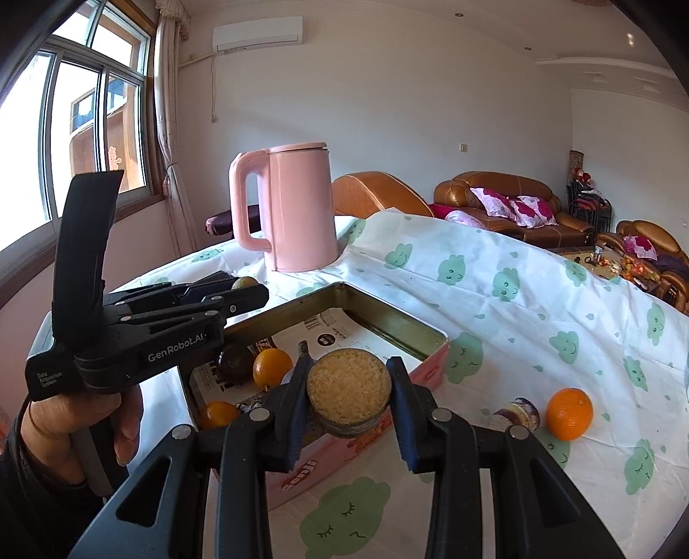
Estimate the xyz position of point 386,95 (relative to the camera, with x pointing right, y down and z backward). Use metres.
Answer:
(0.367, -1.926, -1.978)

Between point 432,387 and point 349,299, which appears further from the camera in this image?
point 349,299

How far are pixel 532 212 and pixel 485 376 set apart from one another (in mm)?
2835

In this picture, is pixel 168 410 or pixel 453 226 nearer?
pixel 168 410

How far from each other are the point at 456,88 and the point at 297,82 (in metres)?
1.689

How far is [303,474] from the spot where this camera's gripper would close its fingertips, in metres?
0.076

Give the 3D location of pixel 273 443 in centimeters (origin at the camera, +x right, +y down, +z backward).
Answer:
(-2.2, 4.3, -6.6)

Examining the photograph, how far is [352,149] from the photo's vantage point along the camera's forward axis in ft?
7.163

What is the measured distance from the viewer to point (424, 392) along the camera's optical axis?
0.287 ft

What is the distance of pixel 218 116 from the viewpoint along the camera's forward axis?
1712 mm

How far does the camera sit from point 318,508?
5.05 inches

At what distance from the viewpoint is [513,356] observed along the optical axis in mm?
235

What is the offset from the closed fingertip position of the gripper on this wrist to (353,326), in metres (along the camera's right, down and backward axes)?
(0.005, -0.002, -0.170)

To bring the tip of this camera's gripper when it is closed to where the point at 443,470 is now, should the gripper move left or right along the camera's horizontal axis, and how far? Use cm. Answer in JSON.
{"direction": "right", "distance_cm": 2.3}

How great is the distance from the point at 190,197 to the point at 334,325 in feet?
7.725

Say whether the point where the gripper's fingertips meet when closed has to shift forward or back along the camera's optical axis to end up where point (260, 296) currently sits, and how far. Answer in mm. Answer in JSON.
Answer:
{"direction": "forward", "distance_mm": 59}

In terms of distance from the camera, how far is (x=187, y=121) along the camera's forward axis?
1632 mm

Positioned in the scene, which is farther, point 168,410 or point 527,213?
point 527,213

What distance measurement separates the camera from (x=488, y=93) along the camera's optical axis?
6.831 ft

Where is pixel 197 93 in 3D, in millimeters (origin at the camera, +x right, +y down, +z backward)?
(-1332, -1804, -1526)

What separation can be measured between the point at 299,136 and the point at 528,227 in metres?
2.300

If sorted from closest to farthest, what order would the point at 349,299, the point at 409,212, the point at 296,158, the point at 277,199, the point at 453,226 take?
the point at 349,299
the point at 296,158
the point at 277,199
the point at 453,226
the point at 409,212

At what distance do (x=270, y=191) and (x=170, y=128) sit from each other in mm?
1878

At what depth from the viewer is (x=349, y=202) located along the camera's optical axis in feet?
4.863

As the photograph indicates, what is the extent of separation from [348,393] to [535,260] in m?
0.383

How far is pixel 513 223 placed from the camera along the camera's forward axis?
194.9 cm

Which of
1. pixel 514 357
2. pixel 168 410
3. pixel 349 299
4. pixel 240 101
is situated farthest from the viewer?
pixel 240 101
